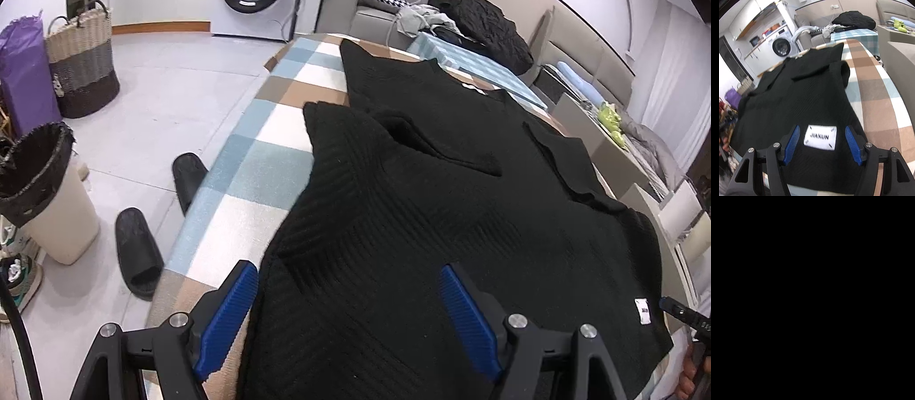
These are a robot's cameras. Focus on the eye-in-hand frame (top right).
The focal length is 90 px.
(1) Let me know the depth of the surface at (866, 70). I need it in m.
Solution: The camera is 0.240 m from the surface at (866, 70).
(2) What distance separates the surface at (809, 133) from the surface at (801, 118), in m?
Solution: About 0.042 m, straight-line.
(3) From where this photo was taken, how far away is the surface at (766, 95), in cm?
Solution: About 36.3 cm.
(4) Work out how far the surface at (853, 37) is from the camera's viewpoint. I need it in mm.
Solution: It's roughly 872 mm from the lens.
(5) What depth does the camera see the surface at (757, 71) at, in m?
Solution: Maybe 2.482 m.
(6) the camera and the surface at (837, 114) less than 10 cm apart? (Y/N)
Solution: N
